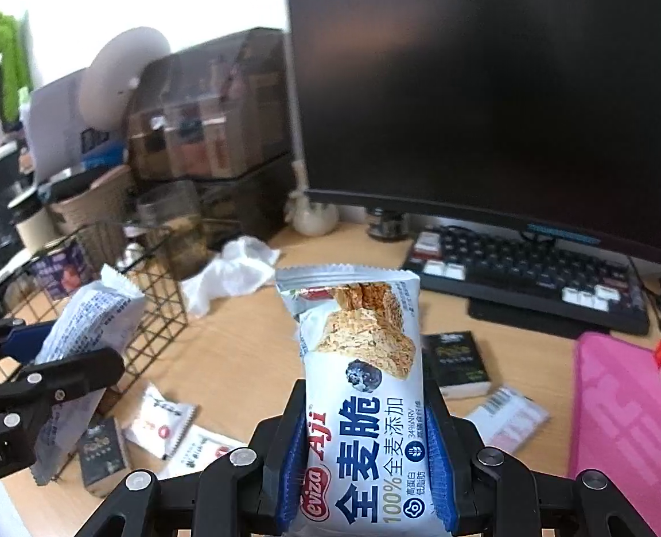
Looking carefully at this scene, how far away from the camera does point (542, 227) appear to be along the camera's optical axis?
289 mm

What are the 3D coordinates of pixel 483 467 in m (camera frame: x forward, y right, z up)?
(0.068, 0.035, -0.046)

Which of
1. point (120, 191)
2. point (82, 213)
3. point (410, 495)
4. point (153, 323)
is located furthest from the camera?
point (120, 191)

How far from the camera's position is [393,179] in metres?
0.340

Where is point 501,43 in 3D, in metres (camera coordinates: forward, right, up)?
(0.222, 0.132, 0.188)

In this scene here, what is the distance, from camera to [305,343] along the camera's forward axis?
0.119 meters

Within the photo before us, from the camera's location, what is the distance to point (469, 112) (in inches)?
10.59

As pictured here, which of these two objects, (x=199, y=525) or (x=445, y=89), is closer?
(x=199, y=525)

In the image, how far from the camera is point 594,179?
240 millimetres

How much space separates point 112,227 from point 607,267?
745 millimetres

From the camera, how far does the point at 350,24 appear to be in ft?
0.882

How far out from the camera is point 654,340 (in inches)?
10.61

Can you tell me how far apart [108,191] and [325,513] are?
596mm

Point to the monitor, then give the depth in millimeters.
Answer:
(537,85), 227 millimeters

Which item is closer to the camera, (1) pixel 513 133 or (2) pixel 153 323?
(1) pixel 513 133

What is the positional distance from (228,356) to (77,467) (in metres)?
0.198

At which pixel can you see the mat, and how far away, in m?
(652, 430), 0.185 m

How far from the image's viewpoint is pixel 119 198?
1.726ft

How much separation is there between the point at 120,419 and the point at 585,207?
478mm
